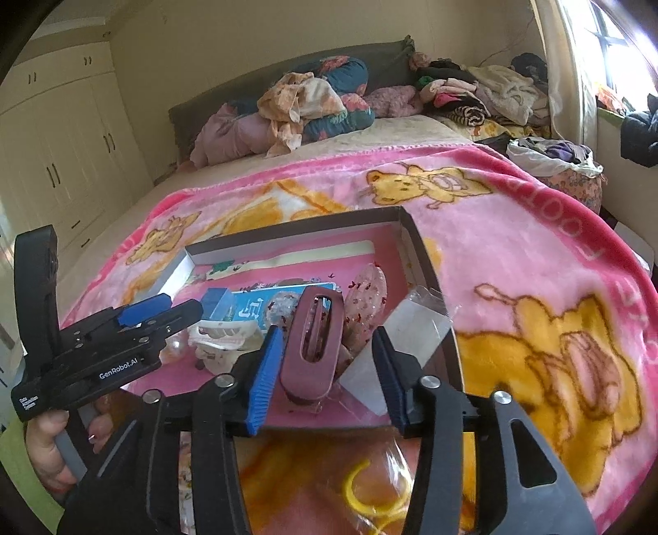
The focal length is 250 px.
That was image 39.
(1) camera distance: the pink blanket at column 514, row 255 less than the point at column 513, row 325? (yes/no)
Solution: No
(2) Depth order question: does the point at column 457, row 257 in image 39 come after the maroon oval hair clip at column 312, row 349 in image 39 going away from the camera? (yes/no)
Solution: Yes
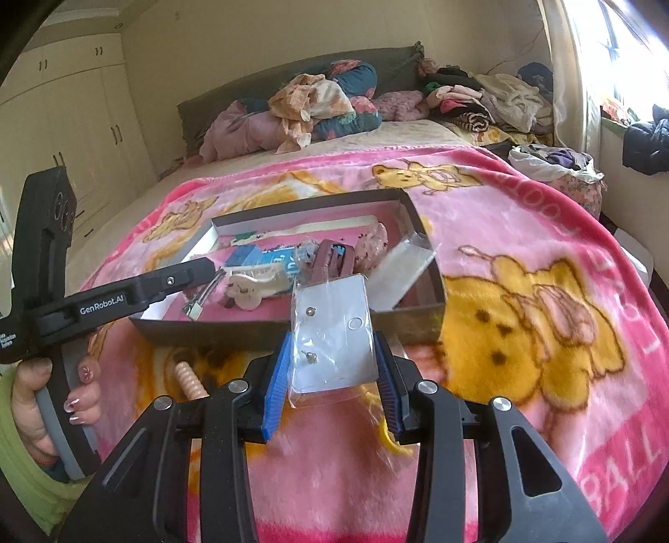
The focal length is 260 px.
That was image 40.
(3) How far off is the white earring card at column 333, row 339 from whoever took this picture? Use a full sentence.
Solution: The camera depth at the white earring card at column 333, row 339 is 118 millimetres.
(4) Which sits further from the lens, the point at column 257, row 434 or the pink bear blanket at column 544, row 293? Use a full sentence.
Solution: Comparing the pink bear blanket at column 544, row 293 with the point at column 257, row 434, the object at greater depth is the pink bear blanket at column 544, row 293.
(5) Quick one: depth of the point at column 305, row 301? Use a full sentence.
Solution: The distance from the camera to the point at column 305, row 301 is 133 millimetres.
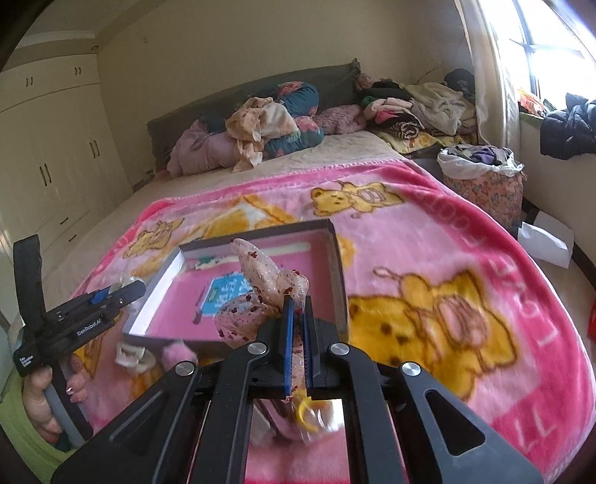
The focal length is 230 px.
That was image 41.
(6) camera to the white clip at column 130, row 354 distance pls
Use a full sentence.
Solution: The distance from the camera to the white clip at column 130, row 354 is 221 millimetres.
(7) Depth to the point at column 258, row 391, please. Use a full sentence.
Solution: Seen from the camera, the point at column 258, row 391 lies at a depth of 65 millimetres.
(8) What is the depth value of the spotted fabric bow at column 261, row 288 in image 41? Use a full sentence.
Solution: The camera is separated from the spotted fabric bow at column 261, row 288 in image 41 by 131 millimetres.
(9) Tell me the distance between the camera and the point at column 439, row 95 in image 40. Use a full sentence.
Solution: The photo places the point at column 439, row 95 in image 40 at a depth of 1159 millimetres.
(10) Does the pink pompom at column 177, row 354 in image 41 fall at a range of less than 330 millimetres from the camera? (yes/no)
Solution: Yes
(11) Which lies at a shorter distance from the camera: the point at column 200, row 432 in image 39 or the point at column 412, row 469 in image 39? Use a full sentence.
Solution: Checking the point at column 200, row 432 in image 39 against the point at column 412, row 469 in image 39, the one with less depth is the point at column 200, row 432 in image 39.
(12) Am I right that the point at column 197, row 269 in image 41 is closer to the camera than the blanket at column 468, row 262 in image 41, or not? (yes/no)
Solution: No
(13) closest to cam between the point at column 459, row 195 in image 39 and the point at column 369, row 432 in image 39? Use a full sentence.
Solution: Comparing the point at column 459, row 195 in image 39 with the point at column 369, row 432 in image 39, the nearer to the camera is the point at column 369, row 432 in image 39.
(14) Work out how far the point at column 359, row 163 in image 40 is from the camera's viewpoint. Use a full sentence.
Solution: Relative to the camera, the point at column 359, row 163 in image 40 sits at a depth of 603 millimetres.
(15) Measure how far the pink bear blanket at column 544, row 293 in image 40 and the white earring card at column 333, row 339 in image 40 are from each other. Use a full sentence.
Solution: The 3D distance between the pink bear blanket at column 544, row 293 in image 40 and the white earring card at column 333, row 339 in image 40 comes to 218 millimetres.
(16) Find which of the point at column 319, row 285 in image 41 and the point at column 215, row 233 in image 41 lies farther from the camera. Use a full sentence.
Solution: For the point at column 319, row 285 in image 41 versus the point at column 215, row 233 in image 41, the deeper object is the point at column 215, row 233 in image 41.
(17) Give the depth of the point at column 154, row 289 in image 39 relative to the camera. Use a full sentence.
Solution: From where the picture was taken, the point at column 154, row 289 in image 39 is about 263 millimetres away.
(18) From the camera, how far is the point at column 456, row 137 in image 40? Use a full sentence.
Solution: The range from the camera to the point at column 456, row 137 in image 40 is 814 millimetres.
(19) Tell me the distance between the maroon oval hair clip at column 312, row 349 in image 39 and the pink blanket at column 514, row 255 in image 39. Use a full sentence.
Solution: The direct distance between the maroon oval hair clip at column 312, row 349 in image 39 and the pink blanket at column 514, row 255 in image 39 works out to 229 millimetres.
